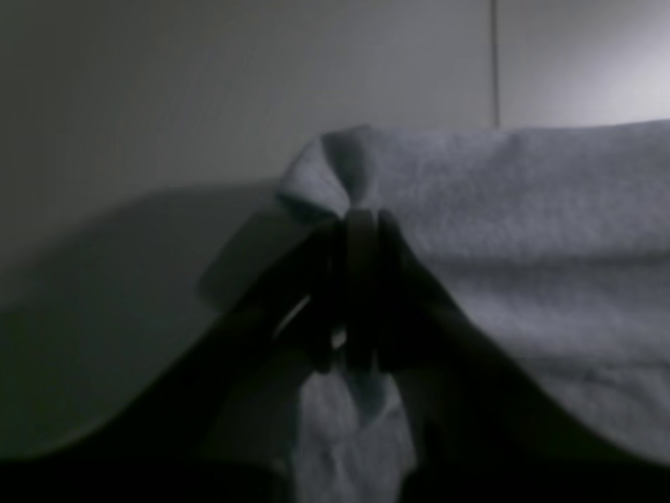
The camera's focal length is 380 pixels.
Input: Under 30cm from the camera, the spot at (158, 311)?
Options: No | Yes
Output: Yes
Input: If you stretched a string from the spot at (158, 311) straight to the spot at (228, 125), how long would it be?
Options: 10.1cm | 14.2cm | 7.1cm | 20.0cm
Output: 7.1cm
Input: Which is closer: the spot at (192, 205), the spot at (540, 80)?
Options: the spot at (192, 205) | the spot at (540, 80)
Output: the spot at (192, 205)
